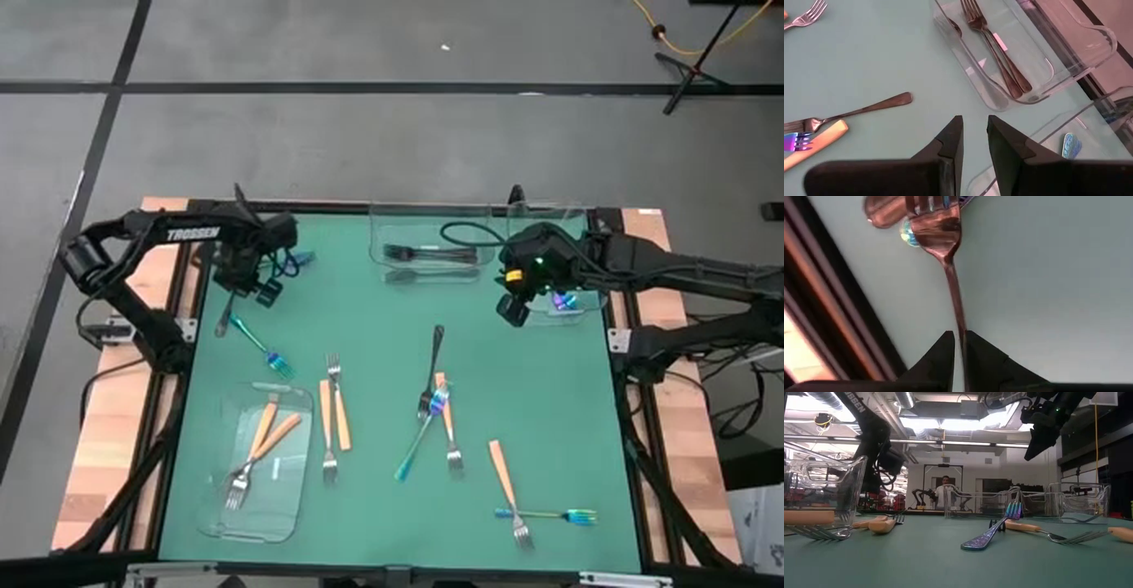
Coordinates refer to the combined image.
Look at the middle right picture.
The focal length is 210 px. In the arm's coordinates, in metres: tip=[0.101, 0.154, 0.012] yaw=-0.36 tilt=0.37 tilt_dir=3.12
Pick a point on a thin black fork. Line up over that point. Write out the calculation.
Thin black fork: pixel (946, 246)
Going straight down, the gripper lands at: (968, 315)
Error right in the picture ≈ -0.009 m
Error up in the picture ≈ 0.047 m
Picture right, in the arm's axes = (cos(yaw), sin(yaw)) = (cos(-0.36), sin(-0.36)) = (0.936, -0.352)
Picture up, in the arm's axes = (-sin(yaw), cos(yaw)) = (0.352, 0.936)
Move = error right × picture right + error up × picture up = -0.009 × (0.936, -0.352) + 0.047 × (0.352, 0.936) = (0.008, 0.047) m
New position = tip + move = (0.101, 0.154) + (0.008, 0.047) = (0.109, 0.201) m
Distance to move = √(0.008² + 0.047²) = 0.048 m
Lined up to begin with (within 0.02 m)? 0.048 ≥ 0.02, so no
